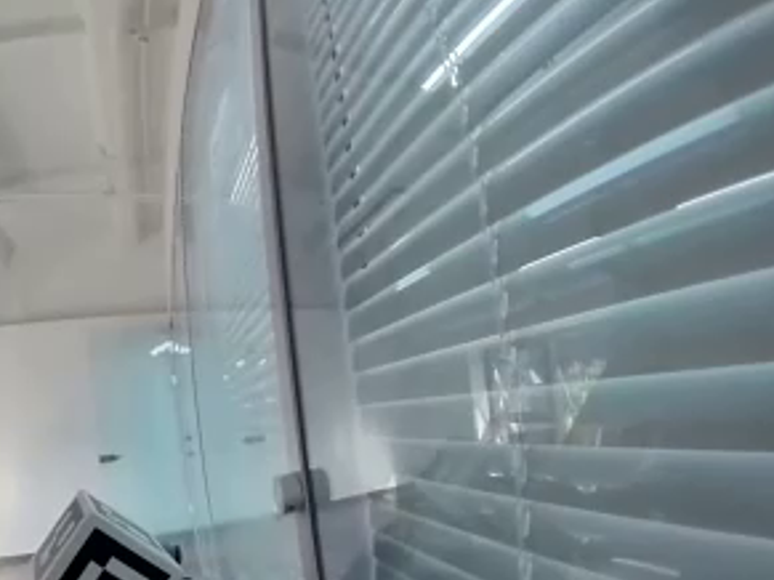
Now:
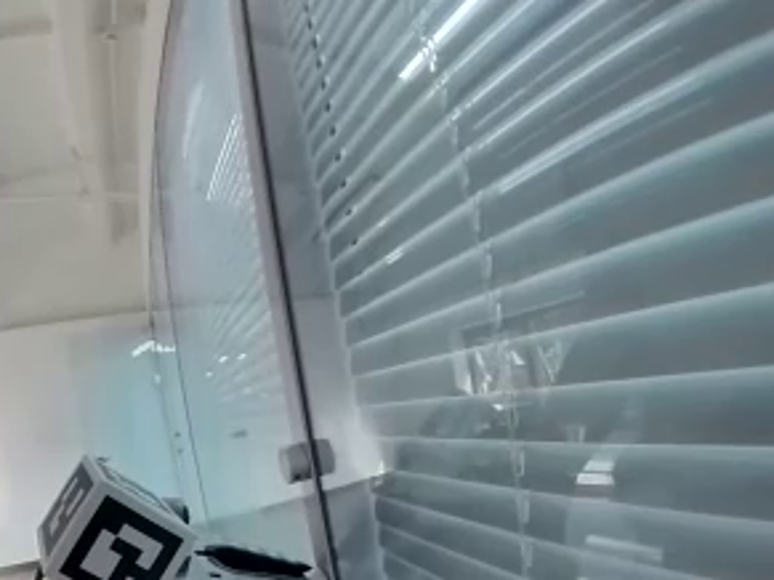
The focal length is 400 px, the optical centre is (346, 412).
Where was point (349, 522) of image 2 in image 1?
[350, 555]
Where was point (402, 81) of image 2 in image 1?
[423, 93]
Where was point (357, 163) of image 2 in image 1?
[375, 177]
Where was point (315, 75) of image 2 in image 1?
[334, 86]
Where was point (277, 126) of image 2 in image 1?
[296, 136]
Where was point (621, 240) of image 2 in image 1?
[648, 276]
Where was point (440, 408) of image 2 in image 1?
[446, 440]
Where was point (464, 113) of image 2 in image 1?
[484, 131]
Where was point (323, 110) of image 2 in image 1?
[340, 121]
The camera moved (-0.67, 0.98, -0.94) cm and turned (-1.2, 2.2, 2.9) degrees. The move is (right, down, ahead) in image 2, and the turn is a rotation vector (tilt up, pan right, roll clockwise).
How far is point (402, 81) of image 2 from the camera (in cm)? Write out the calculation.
Same point in image 1: (423, 93)
Lens distortion: too large to triangulate
Depth ≈ 18.8 cm
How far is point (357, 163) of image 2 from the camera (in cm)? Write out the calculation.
Same point in image 1: (375, 177)
Lens distortion: too large to triangulate
Depth ≈ 24.6 cm
